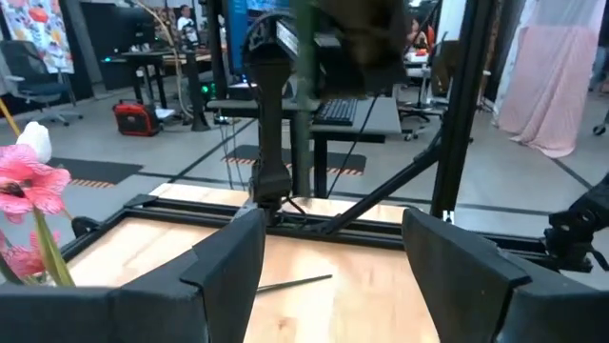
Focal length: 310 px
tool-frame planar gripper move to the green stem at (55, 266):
5.6 in left and 1.8 in down
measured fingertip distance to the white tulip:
16.4 in
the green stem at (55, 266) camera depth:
6.3 in
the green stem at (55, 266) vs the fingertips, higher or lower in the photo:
lower
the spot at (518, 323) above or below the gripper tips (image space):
below
